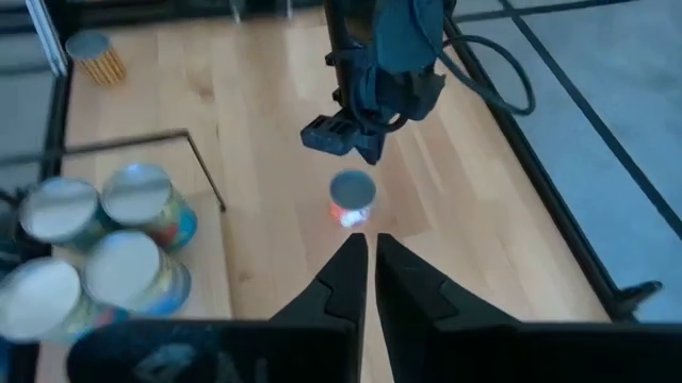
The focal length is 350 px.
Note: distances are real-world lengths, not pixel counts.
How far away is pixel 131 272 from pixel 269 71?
439 millimetres

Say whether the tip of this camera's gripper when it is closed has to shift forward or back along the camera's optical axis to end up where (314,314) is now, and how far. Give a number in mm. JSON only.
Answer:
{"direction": "back", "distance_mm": 51}

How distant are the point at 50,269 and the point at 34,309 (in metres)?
0.034

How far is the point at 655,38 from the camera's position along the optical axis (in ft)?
7.061

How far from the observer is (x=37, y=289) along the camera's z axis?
1.006ft

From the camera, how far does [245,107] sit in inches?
23.39

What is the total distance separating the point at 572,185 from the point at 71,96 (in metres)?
1.808

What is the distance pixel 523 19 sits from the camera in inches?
84.55

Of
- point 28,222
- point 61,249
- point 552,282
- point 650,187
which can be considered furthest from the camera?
point 650,187

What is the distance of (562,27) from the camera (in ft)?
7.046

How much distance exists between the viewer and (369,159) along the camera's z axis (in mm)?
427

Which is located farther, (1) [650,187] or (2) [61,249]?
(1) [650,187]

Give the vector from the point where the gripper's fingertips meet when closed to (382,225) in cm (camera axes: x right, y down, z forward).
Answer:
(4.9, 3.1, 40.1)

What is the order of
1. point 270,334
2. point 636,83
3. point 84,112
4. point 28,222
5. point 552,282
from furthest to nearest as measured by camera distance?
point 636,83 > point 84,112 > point 552,282 > point 28,222 > point 270,334

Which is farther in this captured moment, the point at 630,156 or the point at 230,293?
the point at 630,156

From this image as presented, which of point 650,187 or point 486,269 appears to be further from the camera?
point 650,187

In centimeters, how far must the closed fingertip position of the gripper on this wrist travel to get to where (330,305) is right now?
5.0

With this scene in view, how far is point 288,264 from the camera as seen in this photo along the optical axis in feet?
1.552

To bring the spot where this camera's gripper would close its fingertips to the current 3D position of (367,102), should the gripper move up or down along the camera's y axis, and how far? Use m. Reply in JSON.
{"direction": "up", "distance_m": 0.110}

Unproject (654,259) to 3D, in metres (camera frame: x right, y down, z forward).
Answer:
(1.302, 0.281, 1.424)

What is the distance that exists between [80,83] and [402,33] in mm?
603

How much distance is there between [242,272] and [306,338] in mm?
459

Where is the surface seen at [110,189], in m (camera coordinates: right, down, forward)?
(-0.241, -0.002, 0.357)

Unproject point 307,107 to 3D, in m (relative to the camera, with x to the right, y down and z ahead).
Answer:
(-0.060, -0.146, 0.604)

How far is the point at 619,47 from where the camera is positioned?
208.9cm

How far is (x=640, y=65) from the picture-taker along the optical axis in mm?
2018

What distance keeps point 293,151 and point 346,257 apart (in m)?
0.488
